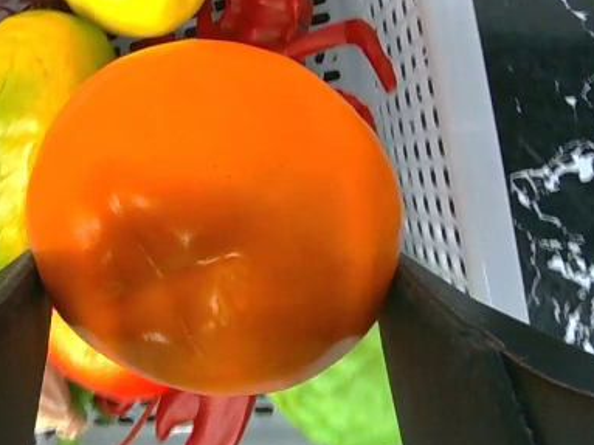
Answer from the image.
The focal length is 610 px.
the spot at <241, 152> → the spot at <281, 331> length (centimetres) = 3.3
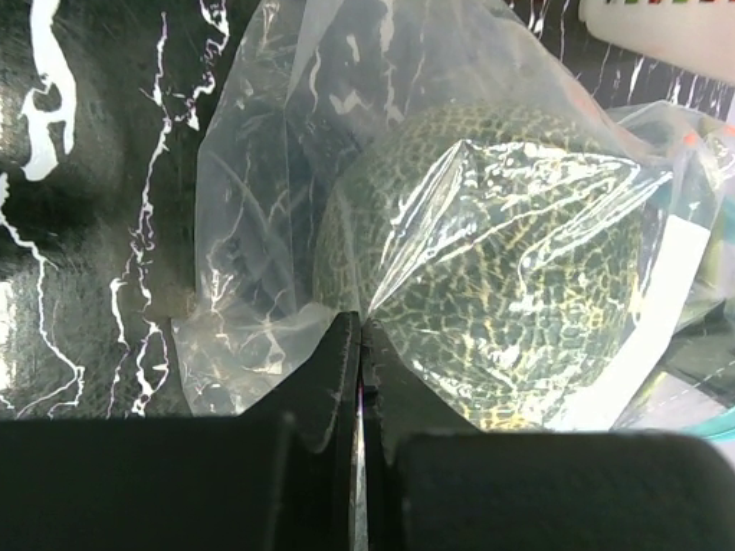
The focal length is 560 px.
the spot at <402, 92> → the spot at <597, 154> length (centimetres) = 9.7
